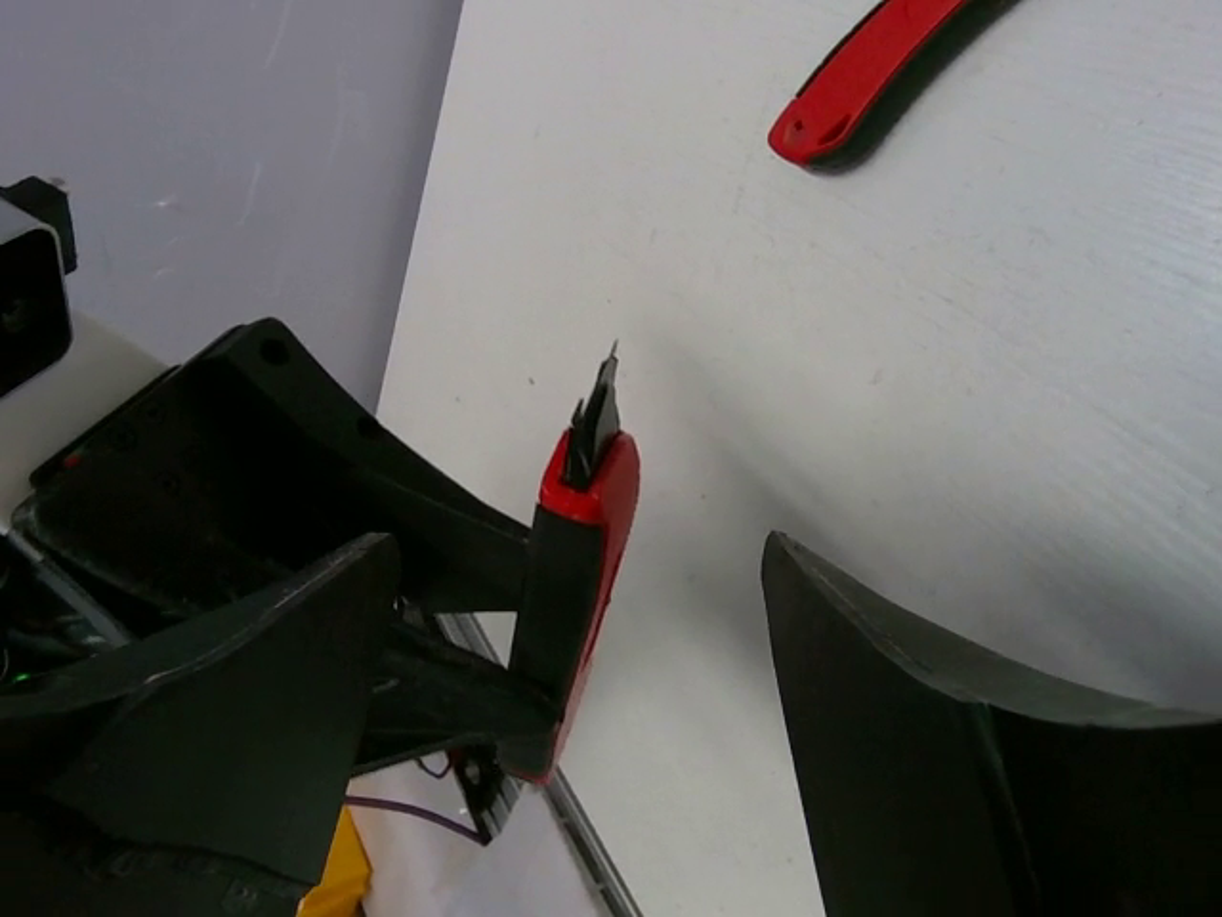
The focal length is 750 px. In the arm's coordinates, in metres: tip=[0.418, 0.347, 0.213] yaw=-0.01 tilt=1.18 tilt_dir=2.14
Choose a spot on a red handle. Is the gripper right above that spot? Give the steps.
Red handle: at (867, 62)
Going straight down, the gripper lands at: (579, 552)
Error right in the picture ≈ -0.047 m (measured in the arm's xy plane; from this camera angle, the point appears right of the landing spot)
Error up in the picture ≈ 0.175 m
Picture right, in the arm's axes = (cos(yaw), sin(yaw)) = (cos(-0.01), sin(-0.01)) = (1.000, -0.010)
Picture up, in the arm's axes = (-sin(yaw), cos(yaw)) = (0.010, 1.000)
Move = error right × picture right + error up × picture up = -0.047 × (1.000, -0.010) + 0.175 × (0.010, 1.000) = (-0.045, 0.175) m
Target = tip + move = (0.418, 0.347) + (-0.045, 0.175) = (0.373, 0.522) m
Distance to move = √((-0.045)² + 0.175²) = 0.181 m
Lined up (within 0.02 m)? 0.181 ≥ 0.02, so no
